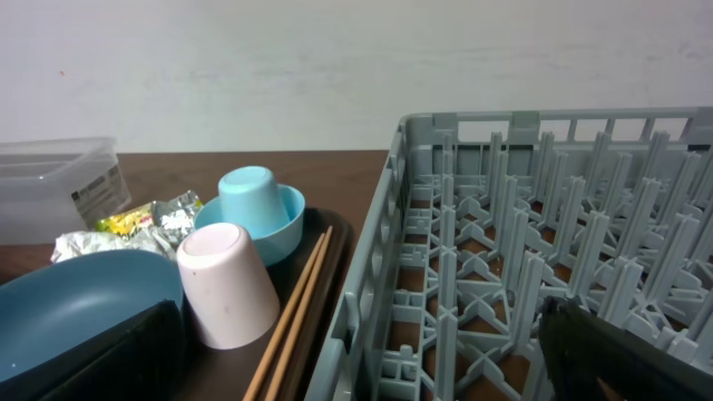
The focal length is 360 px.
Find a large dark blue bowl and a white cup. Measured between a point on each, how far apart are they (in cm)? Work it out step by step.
Large dark blue bowl: at (68, 301), depth ~ 33.4 cm
White cup: at (228, 289), depth ~ 26.9 cm
Offset in the image plane ~ 17.5 cm
Depth offset = 33.4 - 26.9 = 6.5 cm
Distance = sqrt(offset in the image plane**2 + depth offset**2) = sqrt(17.5**2 + 6.5**2) = 18.7 cm
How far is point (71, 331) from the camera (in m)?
0.32
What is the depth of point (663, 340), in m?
0.24
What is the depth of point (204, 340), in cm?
28.8
